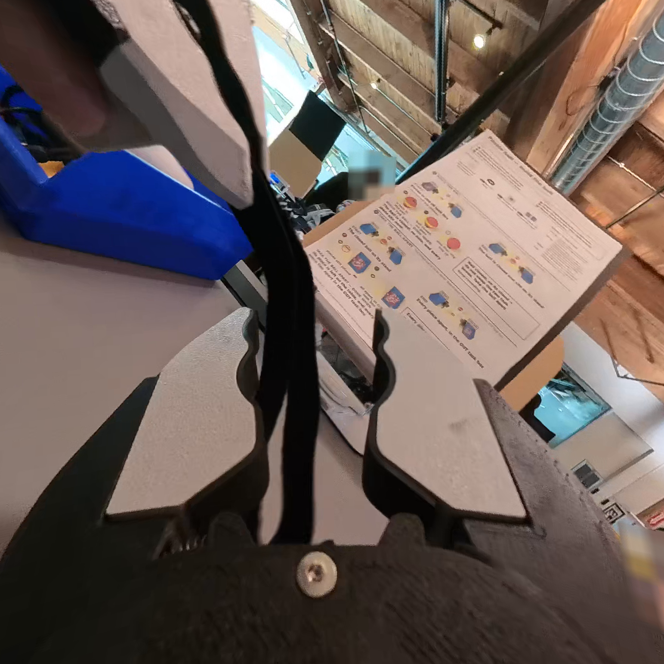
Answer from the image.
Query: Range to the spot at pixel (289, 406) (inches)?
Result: 5 inches.
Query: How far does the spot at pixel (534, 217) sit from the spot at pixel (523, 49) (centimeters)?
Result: 428 centimeters.
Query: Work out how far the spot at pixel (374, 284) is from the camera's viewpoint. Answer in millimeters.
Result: 449 millimeters.
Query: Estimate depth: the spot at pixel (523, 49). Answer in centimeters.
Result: 353 centimeters.
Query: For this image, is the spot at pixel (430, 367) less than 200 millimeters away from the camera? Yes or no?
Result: Yes.
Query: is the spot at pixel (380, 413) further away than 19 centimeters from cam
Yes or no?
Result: No.
